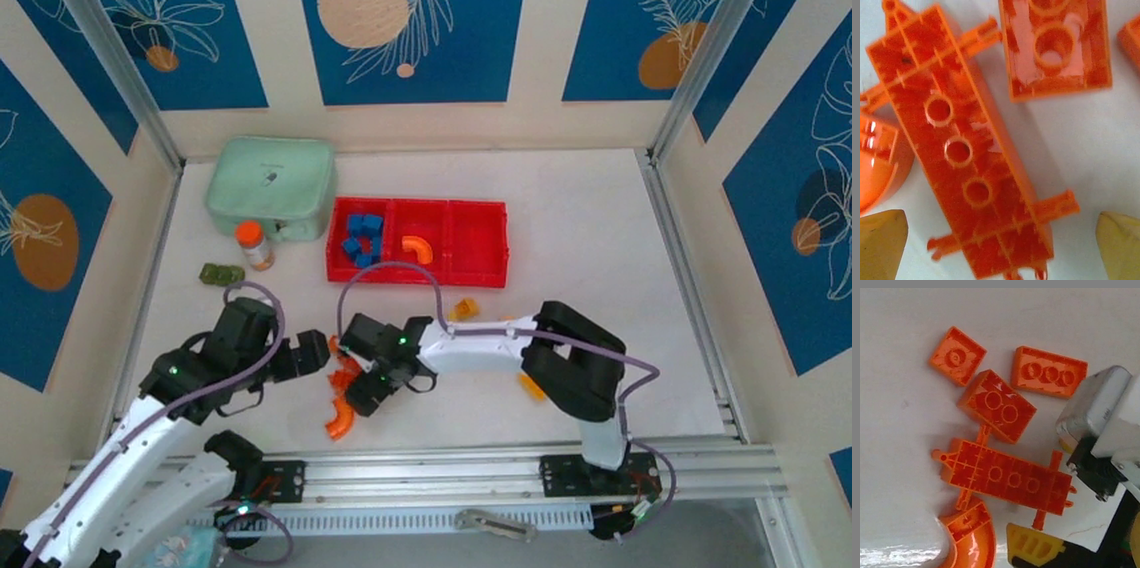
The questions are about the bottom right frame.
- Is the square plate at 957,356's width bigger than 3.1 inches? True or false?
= false
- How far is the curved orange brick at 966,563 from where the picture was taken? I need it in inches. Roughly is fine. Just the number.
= 9
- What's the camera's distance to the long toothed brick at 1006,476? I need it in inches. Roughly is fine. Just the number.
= 9
